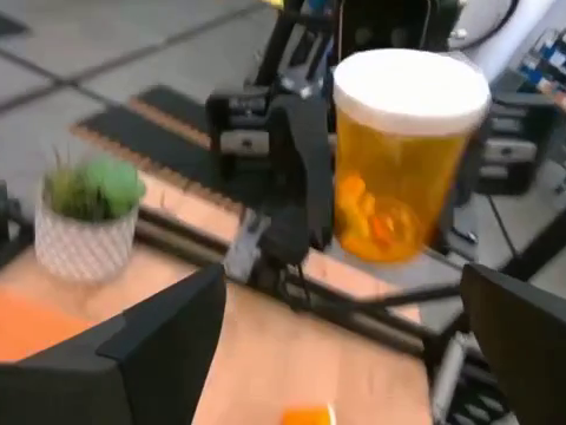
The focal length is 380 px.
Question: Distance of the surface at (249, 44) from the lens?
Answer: It's 4332 mm away.

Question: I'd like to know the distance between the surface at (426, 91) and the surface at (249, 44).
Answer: Close to 4631 mm.

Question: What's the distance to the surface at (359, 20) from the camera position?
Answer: Close to 189 mm.

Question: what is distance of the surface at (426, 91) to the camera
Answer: 107 mm.

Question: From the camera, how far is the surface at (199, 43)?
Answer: Around 3791 mm.

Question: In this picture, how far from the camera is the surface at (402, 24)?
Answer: Maybe 187 mm.

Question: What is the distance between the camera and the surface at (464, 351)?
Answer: That's 670 mm.

